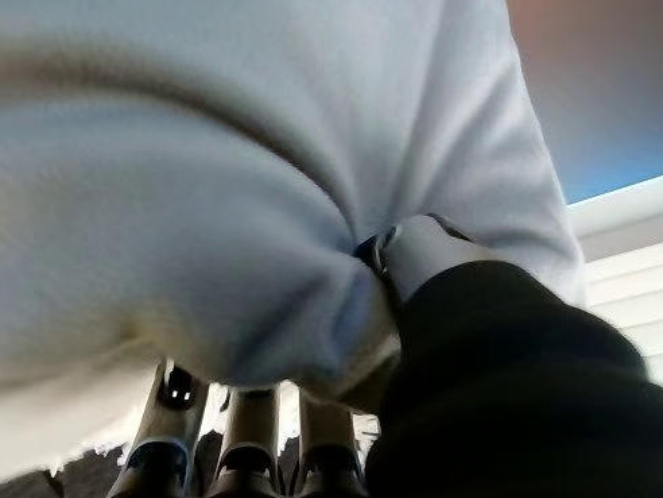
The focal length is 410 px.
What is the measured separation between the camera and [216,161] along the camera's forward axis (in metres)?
0.076

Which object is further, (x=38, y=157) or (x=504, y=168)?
(x=504, y=168)

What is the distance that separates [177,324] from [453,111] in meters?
0.088

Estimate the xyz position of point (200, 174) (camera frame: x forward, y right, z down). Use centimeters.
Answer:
(7.4, -2.4, -1.3)

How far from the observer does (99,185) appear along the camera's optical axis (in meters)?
0.067

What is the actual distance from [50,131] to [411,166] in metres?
0.081

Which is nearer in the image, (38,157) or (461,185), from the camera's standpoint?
(38,157)

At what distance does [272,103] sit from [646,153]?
2.293ft

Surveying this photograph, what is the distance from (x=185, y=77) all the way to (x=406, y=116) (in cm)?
5.9

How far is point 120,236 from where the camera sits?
0.224 feet

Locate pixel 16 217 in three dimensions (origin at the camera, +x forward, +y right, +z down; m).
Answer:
(0.063, -0.051, -0.005)

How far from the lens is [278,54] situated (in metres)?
0.088

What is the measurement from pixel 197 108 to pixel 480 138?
0.243 ft

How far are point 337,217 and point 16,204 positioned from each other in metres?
0.062

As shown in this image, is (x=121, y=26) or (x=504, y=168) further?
(x=504, y=168)

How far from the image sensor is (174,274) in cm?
7.0

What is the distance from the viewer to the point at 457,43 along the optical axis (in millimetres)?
116

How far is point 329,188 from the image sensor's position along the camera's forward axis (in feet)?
0.316

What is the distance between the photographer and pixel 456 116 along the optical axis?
115 millimetres

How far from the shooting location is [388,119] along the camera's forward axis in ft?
0.360

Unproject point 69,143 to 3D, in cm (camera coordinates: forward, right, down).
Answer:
(6.6, -4.3, -1.7)
